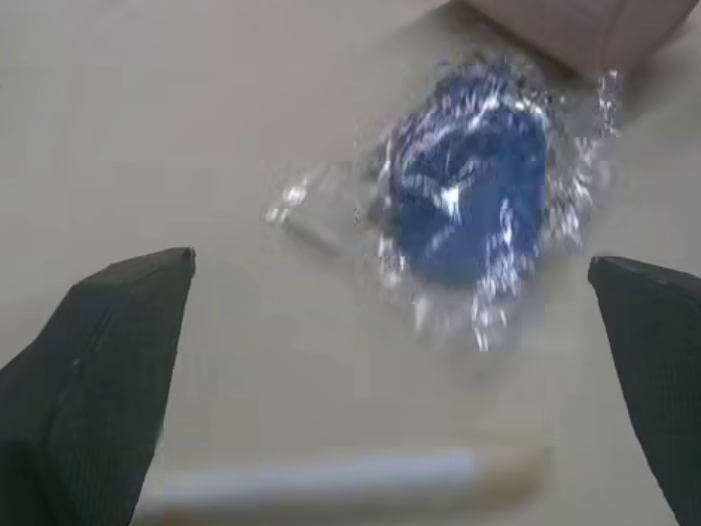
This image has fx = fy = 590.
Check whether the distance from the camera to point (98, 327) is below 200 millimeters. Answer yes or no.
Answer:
Yes
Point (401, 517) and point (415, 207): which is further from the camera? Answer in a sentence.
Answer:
Between point (401, 517) and point (415, 207), the one lying at greater depth is point (415, 207).
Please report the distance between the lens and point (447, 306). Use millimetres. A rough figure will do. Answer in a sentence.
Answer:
Seen from the camera, point (447, 306) lies at a depth of 186 millimeters.
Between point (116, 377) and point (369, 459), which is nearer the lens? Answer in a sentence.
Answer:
In the comparison between point (369, 459) and point (116, 377), the closer to the camera is point (116, 377).
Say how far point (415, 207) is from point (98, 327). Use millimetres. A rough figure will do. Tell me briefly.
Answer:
The straight-line distance between point (415, 207) and point (98, 327) is 140 millimeters.
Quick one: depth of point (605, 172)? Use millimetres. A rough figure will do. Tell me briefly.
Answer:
Point (605, 172) appears at a camera distance of 204 millimeters.
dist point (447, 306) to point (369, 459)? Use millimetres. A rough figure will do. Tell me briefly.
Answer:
From point (447, 306) to point (369, 459) it is 53 millimeters.
